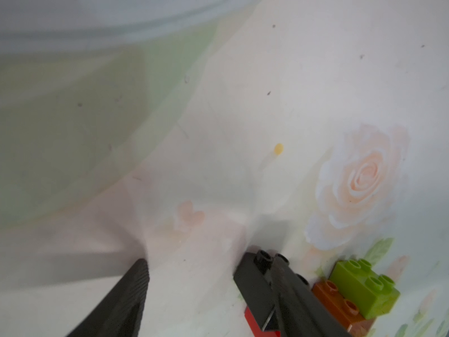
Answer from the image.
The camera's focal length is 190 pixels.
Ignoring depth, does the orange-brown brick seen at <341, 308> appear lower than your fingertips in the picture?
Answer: yes
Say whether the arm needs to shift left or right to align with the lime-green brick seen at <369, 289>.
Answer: right
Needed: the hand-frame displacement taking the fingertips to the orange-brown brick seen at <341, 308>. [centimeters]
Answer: 10.0 centimeters right; 7.0 centimeters down; 2.0 centimeters forward
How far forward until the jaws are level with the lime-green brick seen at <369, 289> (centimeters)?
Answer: 2.3 centimeters
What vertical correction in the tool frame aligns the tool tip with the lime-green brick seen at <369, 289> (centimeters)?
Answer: 5.4 centimeters down
